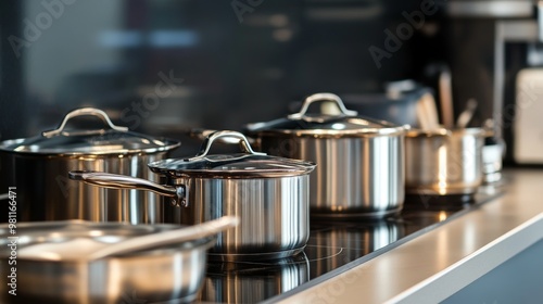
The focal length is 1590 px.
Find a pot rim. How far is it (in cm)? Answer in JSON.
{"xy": [333, 133], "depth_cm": 220.7}
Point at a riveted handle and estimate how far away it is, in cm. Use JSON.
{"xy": [130, 184], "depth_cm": 181.0}
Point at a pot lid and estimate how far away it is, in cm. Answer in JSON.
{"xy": [231, 162], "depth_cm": 191.0}
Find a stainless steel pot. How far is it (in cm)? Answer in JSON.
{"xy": [232, 194], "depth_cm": 189.1}
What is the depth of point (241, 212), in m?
1.889
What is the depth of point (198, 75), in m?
2.456
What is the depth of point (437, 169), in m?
2.524
